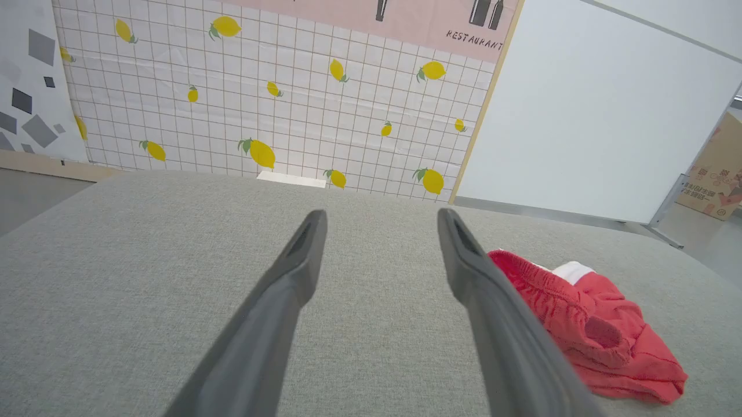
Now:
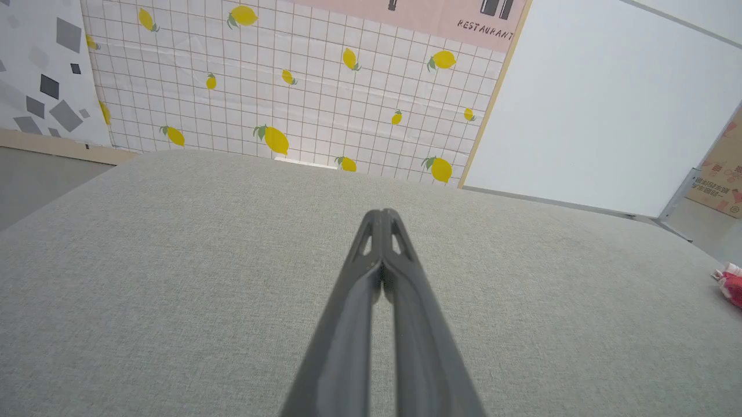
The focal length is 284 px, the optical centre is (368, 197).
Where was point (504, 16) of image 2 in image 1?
[493, 26]
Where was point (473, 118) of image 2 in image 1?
[464, 129]
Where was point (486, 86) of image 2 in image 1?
[476, 96]
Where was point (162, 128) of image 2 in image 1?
[142, 143]
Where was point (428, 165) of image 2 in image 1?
[419, 177]
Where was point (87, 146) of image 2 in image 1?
[62, 162]
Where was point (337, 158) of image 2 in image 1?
[326, 172]
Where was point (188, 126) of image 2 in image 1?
[169, 140]
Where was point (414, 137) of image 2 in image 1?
[405, 149]
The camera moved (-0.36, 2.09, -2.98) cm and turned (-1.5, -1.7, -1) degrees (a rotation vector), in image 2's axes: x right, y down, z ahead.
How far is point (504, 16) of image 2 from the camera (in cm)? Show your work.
Match in image 1: (493, 26)
Lens distortion: small
With the camera's turn undone = (493, 26) rotated by (1.5, 1.7, 1) degrees = (508, 16)
Shift in x = 508 − 504 = 4 px, too small to triangulate
Depth by eye ≈ 79.5 cm
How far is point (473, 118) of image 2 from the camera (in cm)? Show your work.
Match in image 1: (464, 129)
Lens distortion: small
With the camera's turn undone = (464, 129) rotated by (1.5, 1.7, 1) degrees = (475, 122)
Shift in y = 122 − 118 = 4 px, too small to triangulate
Depth by eye ≈ 93.0 cm
